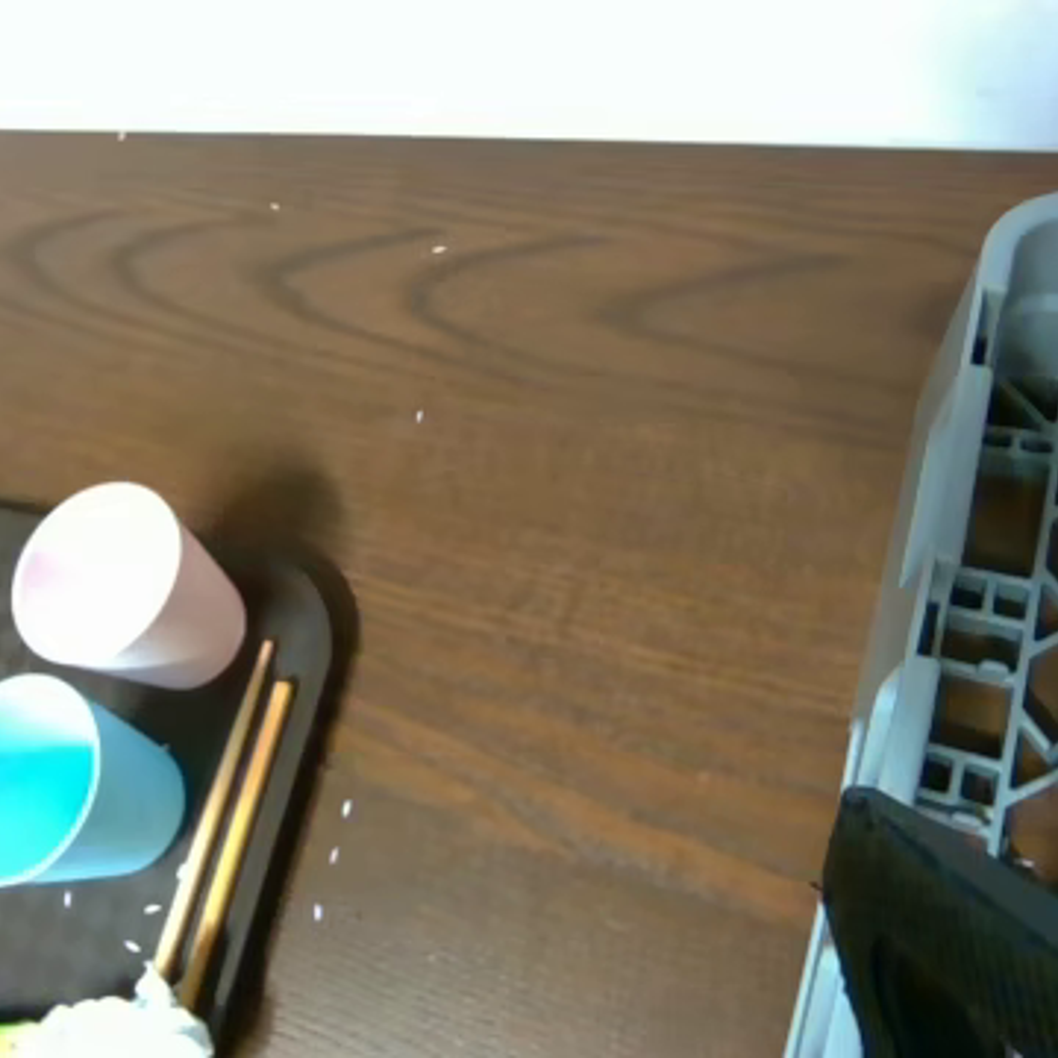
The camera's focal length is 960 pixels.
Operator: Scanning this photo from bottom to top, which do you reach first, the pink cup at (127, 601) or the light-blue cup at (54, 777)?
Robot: The light-blue cup.
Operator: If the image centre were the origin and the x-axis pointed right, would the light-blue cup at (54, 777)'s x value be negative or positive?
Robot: Negative.
